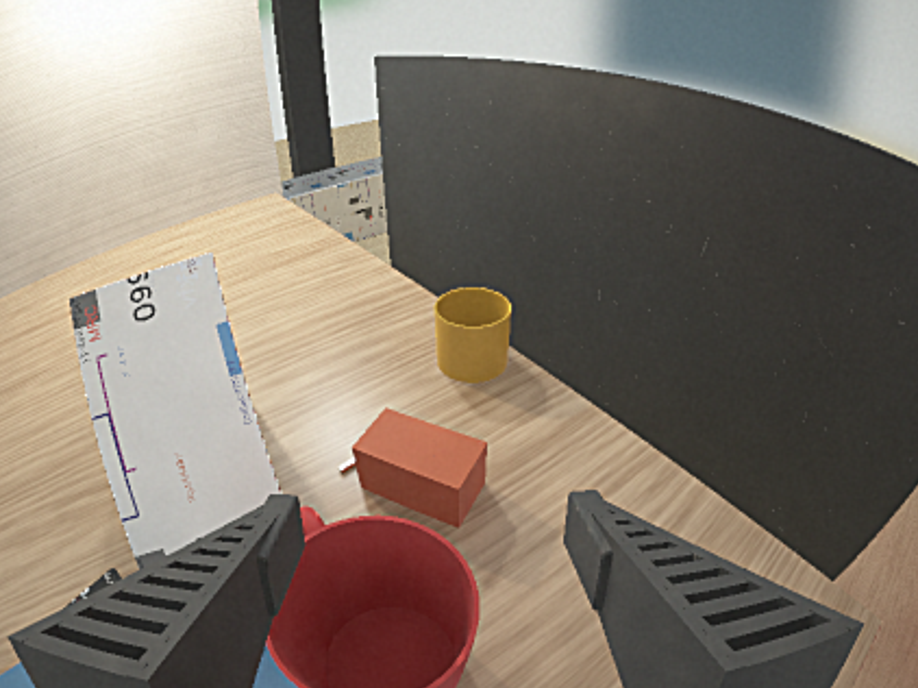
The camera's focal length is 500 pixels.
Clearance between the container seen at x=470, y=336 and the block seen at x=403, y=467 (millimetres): 80
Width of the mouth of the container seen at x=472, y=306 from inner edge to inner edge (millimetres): 54
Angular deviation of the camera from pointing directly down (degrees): 54
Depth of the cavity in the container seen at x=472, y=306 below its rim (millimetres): 43
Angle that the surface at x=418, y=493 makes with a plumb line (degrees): 0
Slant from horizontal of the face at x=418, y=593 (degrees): 84
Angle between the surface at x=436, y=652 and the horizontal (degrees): 0
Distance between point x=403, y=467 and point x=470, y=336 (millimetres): 119
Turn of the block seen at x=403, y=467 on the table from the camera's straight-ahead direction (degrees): 64
